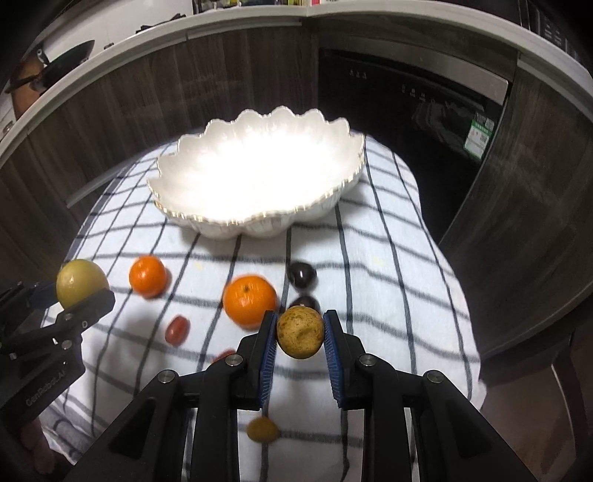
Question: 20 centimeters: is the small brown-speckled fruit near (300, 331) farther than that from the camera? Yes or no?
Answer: No

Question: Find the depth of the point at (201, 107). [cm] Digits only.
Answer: 55.1

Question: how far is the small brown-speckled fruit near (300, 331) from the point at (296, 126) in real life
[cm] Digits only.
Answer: 34.7

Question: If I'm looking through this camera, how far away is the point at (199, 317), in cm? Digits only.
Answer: 19.8

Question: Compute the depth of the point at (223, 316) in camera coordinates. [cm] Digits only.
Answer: 20.0

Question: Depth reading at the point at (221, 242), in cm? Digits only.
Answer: 25.5

